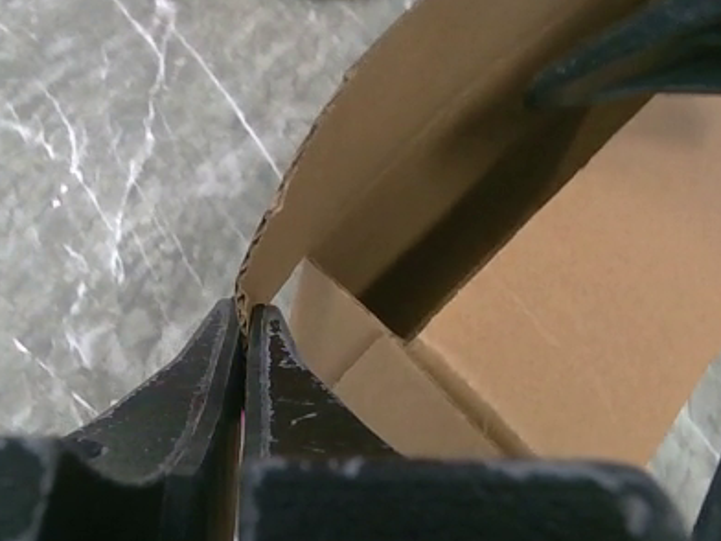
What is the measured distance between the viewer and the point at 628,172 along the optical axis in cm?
20.4

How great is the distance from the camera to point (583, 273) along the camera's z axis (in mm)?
188

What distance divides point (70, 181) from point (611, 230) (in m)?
0.301

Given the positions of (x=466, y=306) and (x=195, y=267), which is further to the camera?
(x=195, y=267)

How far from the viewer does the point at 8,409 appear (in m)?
0.321

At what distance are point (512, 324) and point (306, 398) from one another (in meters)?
0.092

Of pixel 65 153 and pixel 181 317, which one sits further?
pixel 65 153

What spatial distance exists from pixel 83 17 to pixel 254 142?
149 millimetres

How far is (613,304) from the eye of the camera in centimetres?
18.7

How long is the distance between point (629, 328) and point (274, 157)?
0.285 metres

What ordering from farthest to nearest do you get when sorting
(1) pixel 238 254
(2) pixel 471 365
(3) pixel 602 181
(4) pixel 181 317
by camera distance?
(1) pixel 238 254, (4) pixel 181 317, (3) pixel 602 181, (2) pixel 471 365

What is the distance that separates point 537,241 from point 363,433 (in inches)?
4.52

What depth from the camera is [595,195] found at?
0.197 metres

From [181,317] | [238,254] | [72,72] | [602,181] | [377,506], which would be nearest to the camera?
[377,506]

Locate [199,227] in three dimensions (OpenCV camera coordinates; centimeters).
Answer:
(-9.0, -2.4, 39.4)

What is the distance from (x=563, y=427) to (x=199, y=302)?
24.0 centimetres

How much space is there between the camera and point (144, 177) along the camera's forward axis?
1.316 feet

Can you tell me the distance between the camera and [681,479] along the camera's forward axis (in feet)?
1.296

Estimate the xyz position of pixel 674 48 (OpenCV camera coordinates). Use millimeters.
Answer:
(69, -49, 164)

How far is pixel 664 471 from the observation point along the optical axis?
1.293 ft

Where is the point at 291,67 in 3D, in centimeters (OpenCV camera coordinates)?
(-4.6, -13.6, 47.2)

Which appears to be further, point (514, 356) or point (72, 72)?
point (72, 72)

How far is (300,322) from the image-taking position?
190 millimetres
